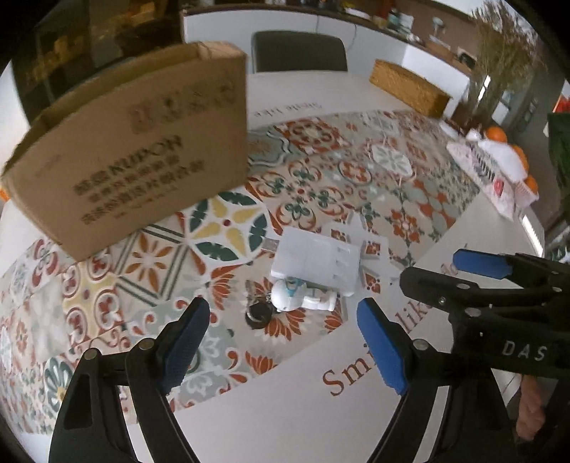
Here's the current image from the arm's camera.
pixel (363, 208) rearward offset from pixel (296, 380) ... 92 millimetres
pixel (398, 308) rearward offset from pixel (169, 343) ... 113 millimetres
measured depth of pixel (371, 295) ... 189 millimetres
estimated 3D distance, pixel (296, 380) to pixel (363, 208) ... 193 millimetres
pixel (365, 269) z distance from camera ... 202 millimetres
